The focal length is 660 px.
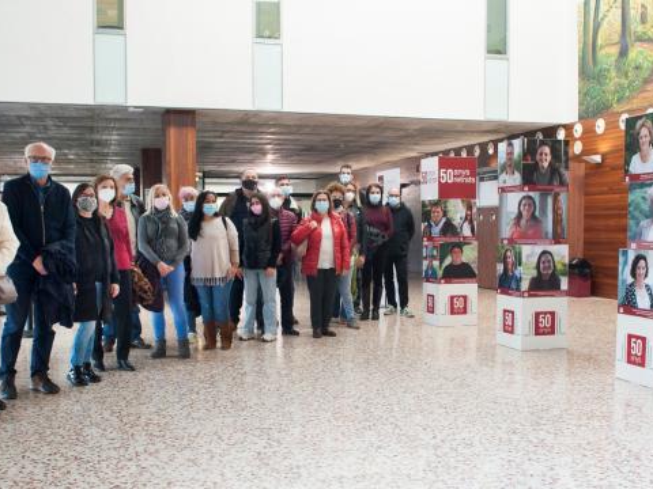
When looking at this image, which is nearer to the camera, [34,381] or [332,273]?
[34,381]

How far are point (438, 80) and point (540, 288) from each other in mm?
5455

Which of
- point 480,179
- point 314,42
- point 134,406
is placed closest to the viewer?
point 134,406

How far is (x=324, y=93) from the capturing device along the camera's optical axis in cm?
1039

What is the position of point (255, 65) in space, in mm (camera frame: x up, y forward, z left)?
(2702, 9996, 1080)

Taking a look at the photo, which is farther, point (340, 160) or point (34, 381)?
point (340, 160)

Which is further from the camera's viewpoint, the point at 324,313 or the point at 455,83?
the point at 455,83

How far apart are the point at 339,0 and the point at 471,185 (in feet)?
13.0

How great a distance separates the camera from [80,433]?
369cm

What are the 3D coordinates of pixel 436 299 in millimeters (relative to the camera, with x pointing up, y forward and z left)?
(-653, 7952, -1293)

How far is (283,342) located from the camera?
672 cm

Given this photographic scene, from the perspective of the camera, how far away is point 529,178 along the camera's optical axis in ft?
21.4

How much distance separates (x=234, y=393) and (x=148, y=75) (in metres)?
6.34

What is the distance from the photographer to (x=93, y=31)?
9.24 m

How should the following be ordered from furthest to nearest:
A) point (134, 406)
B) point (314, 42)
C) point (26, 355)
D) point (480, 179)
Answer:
1. point (480, 179)
2. point (314, 42)
3. point (26, 355)
4. point (134, 406)

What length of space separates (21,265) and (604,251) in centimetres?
931

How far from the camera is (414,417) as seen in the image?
4.10m

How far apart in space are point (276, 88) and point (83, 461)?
7739mm

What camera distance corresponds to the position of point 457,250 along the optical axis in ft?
26.5

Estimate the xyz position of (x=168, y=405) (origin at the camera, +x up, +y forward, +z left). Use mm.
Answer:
(-1060, 4322, 1042)

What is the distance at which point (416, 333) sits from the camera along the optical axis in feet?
24.2

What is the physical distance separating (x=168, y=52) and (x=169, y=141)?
4.40ft

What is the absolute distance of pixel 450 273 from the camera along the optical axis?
8.07m
